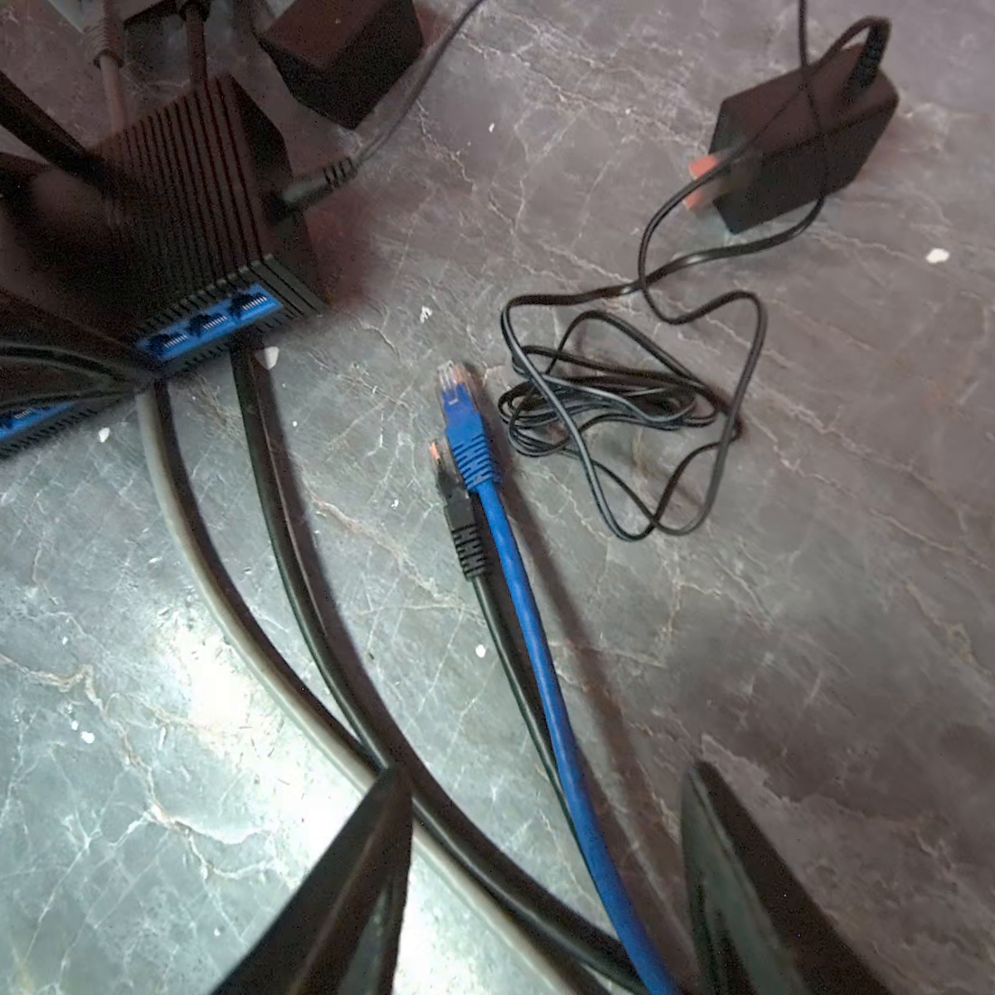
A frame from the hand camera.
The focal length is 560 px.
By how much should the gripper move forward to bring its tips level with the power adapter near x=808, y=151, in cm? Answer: 14.0 cm
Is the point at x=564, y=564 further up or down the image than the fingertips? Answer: up
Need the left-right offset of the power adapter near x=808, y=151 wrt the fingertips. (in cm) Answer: 8.8 cm to the right
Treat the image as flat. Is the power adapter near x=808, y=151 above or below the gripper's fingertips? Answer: above
